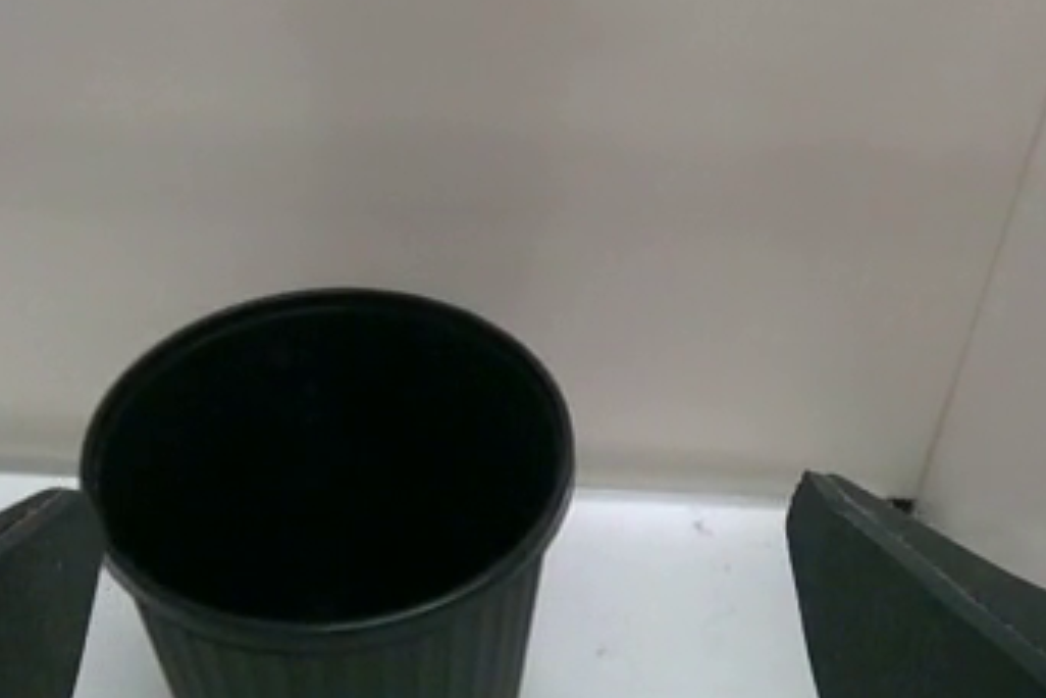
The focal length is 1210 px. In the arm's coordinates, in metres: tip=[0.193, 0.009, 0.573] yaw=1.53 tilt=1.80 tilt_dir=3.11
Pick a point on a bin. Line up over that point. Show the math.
Bin: pixel (331, 681)
Where the gripper would land: below the picture
Gap right in the picture ~ -0.059 m
Gap up in the picture ~ 0.221 m
Picture right, in the arm's axes = (cos(yaw), sin(yaw)) = (cos(1.53), sin(1.53)) = (0.041, 0.999)
Picture up, in the arm's axes = (-sin(yaw), cos(yaw)) = (-0.999, 0.041)
Move = gap right * picture right + gap up * picture up = -0.059 * (0.041, 0.999) + 0.221 * (-0.999, 0.041) = (-0.223, -0.050) m
Target = tip + move = (0.193, 0.009) + (-0.223, -0.050) = (-0.030, -0.041) m
Length of the move = sqrt((-0.223)**2 + (-0.050)**2) = 0.229 m
Lined up before moving (within 0.02 m)? 0.229 >= 0.02, so no
